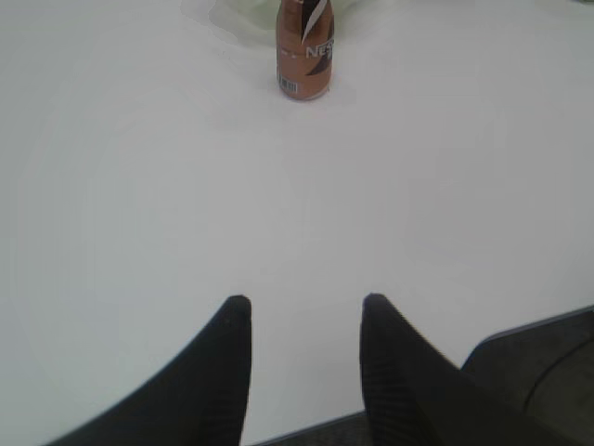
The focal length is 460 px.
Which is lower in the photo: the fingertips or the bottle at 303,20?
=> the fingertips
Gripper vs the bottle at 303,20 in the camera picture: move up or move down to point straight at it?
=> up
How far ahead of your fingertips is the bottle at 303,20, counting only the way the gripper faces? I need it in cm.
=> ~34.9 cm
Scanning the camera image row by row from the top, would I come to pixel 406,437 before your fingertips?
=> no
